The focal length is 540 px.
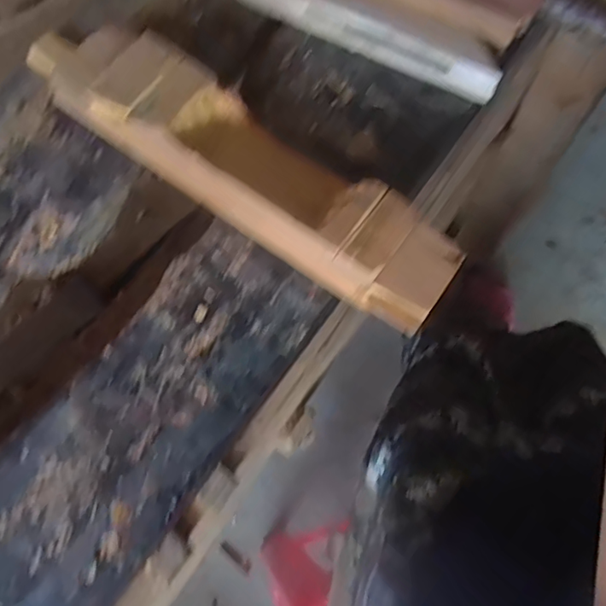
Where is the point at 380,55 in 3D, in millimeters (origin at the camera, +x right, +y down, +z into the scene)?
(79, -254, 553)

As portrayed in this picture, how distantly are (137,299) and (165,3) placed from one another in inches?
13.49

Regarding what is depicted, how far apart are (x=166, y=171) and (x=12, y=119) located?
0.533 feet

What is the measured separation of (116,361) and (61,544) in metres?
0.14

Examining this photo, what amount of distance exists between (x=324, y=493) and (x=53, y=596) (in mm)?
701

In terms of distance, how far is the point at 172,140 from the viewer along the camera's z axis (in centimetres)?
46.7

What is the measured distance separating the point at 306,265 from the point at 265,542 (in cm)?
73.7

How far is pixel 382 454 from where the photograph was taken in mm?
488

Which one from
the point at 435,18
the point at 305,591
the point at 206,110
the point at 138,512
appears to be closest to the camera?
the point at 138,512

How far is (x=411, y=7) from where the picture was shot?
0.55 metres

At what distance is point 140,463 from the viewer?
421 mm

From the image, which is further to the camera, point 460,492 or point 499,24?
point 499,24

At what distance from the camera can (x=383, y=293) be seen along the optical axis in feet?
1.45

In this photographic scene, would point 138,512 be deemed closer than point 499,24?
Yes

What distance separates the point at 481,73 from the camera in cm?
52.0

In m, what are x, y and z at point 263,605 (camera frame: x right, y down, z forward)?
(-0.074, 0.563, 1.001)

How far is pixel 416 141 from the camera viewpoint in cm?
54.1

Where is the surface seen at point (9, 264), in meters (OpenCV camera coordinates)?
(-0.268, -0.035, 0.492)

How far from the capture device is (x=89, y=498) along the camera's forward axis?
0.41 metres

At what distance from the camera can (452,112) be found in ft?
1.79

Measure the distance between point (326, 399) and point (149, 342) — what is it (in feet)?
2.19

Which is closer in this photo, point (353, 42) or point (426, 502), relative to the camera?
point (426, 502)

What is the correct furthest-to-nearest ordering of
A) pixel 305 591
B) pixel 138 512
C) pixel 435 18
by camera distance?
pixel 305 591, pixel 435 18, pixel 138 512
